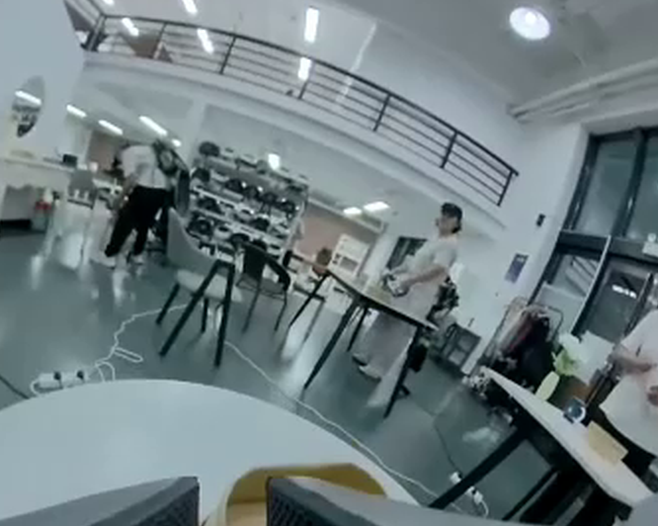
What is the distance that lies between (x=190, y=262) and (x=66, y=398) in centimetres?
133.5

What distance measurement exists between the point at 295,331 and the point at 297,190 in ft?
8.528

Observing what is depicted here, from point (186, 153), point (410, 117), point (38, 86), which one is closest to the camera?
point (38, 86)

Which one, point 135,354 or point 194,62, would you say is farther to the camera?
point 194,62

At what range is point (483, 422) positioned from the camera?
10.546ft

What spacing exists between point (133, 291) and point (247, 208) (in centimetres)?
295.9

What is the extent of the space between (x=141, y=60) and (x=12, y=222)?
3.232 meters

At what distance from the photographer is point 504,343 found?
4.021m

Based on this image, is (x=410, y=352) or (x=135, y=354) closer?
(x=135, y=354)

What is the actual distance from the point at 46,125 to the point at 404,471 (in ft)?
14.035

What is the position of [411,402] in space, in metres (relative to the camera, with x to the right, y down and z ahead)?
(0.829, 1.245, 2.674)

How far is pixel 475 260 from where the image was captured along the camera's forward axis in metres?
5.691

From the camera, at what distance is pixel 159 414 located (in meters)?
0.231

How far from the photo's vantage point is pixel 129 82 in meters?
3.883

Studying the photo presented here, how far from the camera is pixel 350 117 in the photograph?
4853 millimetres

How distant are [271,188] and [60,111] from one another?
10.219ft

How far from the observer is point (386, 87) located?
5161mm

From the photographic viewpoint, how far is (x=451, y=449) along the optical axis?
2.123 metres

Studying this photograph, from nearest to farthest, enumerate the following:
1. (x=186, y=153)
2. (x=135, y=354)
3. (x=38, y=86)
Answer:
(x=135, y=354)
(x=38, y=86)
(x=186, y=153)

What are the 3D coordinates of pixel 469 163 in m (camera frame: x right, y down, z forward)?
(2.423, -1.724, 5.291)

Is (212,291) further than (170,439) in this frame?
Yes

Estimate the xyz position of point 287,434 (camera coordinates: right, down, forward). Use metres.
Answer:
(-0.040, 0.200, 0.315)

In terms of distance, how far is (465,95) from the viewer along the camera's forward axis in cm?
540.4
